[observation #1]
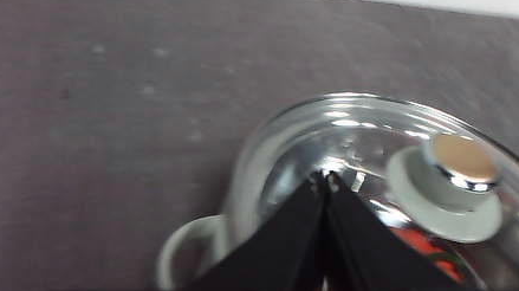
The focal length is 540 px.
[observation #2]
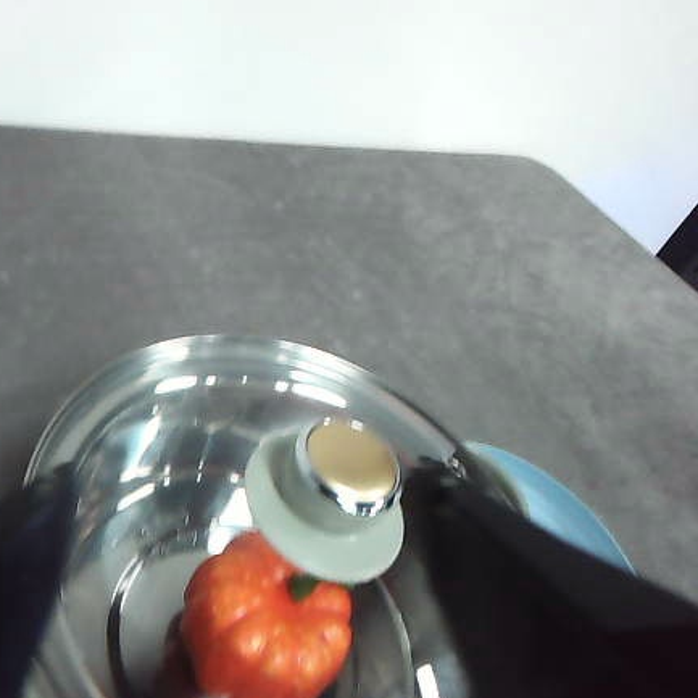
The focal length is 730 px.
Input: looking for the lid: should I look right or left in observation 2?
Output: left
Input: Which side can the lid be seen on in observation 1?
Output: right
